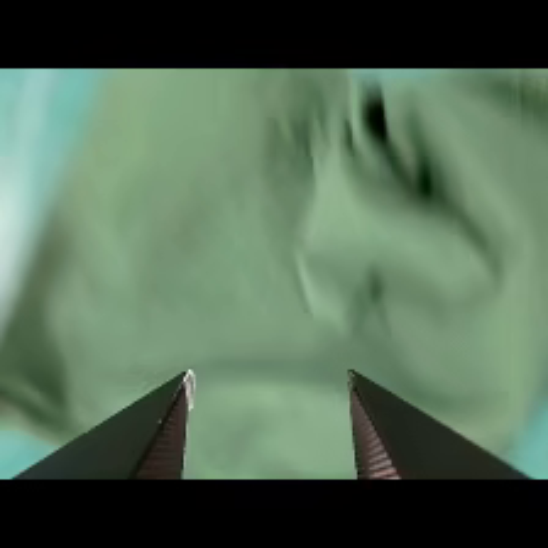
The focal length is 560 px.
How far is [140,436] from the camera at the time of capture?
12.5 centimetres

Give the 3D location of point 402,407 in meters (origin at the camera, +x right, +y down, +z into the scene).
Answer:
(0.040, 0.025, 0.137)

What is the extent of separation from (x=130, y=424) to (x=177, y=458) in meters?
0.029

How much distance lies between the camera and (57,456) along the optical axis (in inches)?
4.51

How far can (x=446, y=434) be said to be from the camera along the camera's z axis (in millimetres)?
121

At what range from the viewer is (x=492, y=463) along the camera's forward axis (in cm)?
10.8

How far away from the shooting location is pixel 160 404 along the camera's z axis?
14.2cm

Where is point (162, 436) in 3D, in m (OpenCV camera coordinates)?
(-0.018, 0.032, 0.137)

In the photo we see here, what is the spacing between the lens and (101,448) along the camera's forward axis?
11.7cm

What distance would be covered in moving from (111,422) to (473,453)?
0.258 feet

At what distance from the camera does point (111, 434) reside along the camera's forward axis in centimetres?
12.4

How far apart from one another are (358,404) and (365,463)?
0.015m

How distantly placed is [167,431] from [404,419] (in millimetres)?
58

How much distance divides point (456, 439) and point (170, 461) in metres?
0.071

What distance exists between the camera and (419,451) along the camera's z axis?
114 millimetres

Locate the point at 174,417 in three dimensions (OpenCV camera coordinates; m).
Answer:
(-0.017, 0.030, 0.148)

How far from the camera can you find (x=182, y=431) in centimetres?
15.9
